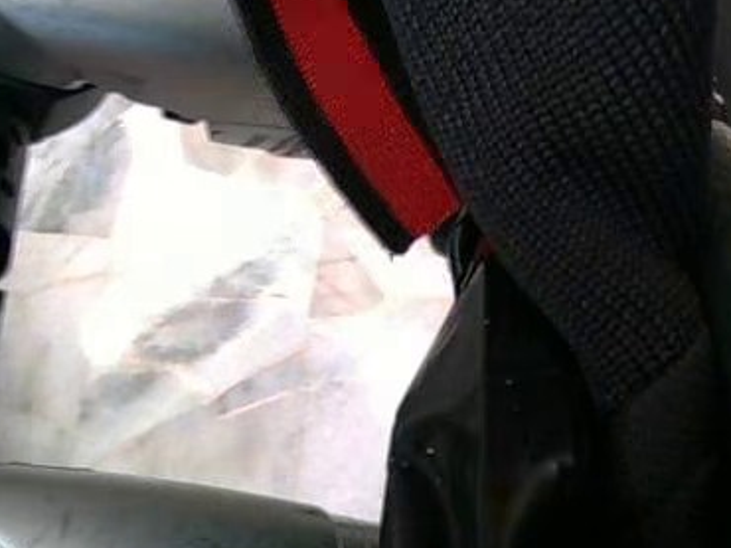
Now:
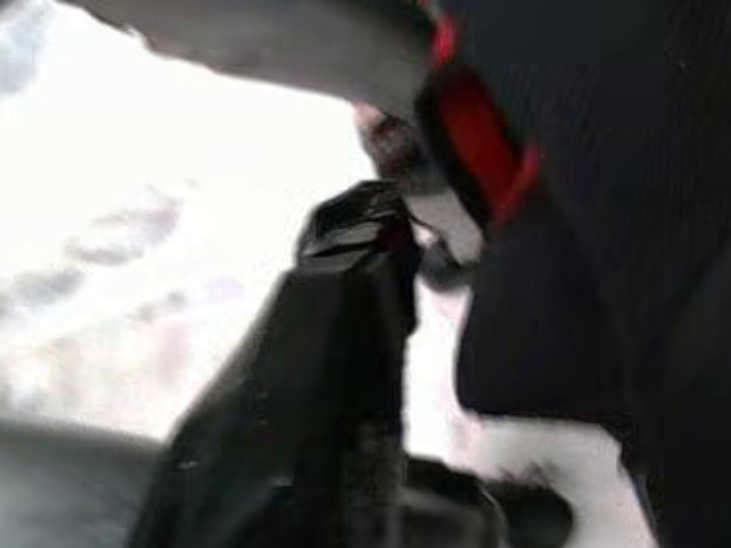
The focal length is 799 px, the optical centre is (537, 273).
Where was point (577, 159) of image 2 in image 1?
moved
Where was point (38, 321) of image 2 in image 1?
[120, 421]
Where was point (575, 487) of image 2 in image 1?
hidden
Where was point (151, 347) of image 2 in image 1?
[228, 436]
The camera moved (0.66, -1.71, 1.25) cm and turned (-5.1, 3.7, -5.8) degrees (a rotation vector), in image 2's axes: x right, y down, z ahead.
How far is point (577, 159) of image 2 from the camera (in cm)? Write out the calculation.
Same point in image 1: it moved, so can't triangulate
Estimated depth ≈ 6.8 cm
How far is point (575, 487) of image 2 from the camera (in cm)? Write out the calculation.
Same point in image 1: hidden, so can't triangulate
Estimated depth ≈ 79.2 cm
